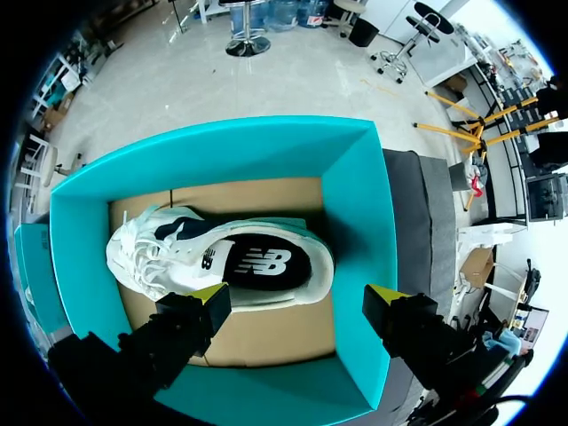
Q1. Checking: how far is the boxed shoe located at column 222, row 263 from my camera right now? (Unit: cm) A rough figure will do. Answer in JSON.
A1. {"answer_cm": 13}

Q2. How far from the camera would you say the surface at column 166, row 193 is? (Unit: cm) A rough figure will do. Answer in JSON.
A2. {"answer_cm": 21}

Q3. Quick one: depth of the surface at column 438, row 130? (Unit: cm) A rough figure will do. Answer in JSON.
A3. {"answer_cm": 110}

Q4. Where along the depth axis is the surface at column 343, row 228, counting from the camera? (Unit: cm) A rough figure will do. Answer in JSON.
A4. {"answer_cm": 20}

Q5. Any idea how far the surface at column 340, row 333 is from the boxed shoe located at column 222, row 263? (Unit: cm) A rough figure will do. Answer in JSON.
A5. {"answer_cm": 19}

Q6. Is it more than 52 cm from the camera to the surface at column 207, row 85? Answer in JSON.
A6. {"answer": true}

